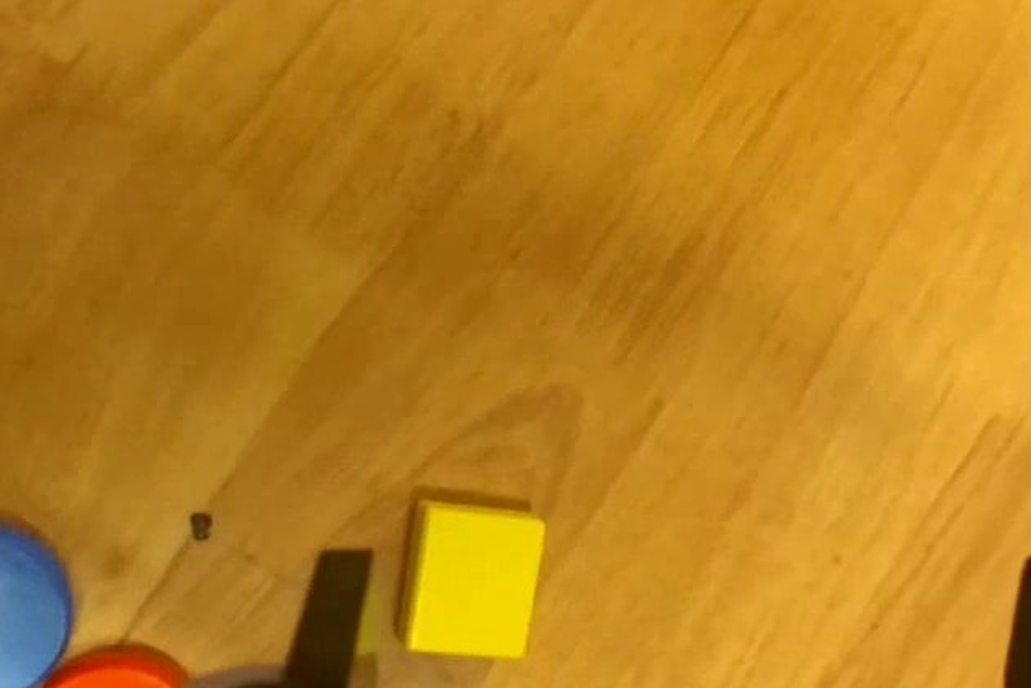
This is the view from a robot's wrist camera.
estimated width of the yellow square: 1 inch.
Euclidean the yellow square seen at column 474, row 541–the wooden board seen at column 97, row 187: 4 inches.
